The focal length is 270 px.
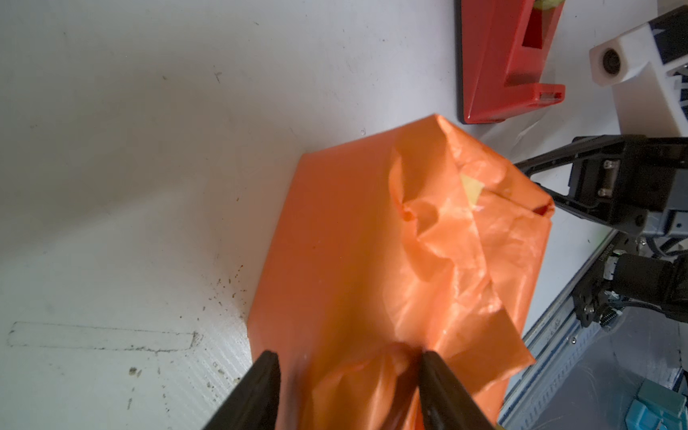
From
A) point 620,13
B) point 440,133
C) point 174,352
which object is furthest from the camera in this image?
point 620,13

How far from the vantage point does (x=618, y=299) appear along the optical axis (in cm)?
42.9

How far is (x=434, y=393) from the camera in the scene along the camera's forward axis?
0.249 ft

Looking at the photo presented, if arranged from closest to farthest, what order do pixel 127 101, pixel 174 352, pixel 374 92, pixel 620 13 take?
pixel 127 101
pixel 174 352
pixel 374 92
pixel 620 13

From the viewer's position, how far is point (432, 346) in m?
0.088

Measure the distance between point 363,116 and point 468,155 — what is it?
0.139m

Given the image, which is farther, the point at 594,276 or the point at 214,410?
the point at 594,276

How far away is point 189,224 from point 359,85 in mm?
154

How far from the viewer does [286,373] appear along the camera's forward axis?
100mm

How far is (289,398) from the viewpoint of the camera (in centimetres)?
9.2

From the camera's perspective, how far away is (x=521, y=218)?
0.340 feet

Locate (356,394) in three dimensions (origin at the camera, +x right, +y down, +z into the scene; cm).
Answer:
(0.4, 4.8, 7.7)

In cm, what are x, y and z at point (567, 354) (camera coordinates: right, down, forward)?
(34.5, 20.0, 40.7)

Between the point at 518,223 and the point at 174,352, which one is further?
the point at 174,352

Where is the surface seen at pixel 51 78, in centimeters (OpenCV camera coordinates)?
(-14.8, -6.5, 13.8)

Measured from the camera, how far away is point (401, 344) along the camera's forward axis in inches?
3.19

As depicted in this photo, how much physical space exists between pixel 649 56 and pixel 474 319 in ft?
0.791

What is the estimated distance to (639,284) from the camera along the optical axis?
14.86 inches

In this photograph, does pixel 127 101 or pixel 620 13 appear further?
pixel 620 13

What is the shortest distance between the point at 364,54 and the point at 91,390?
27.3cm

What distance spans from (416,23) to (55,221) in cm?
27.8

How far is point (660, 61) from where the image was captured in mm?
185

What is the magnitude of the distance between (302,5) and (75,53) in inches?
5.21
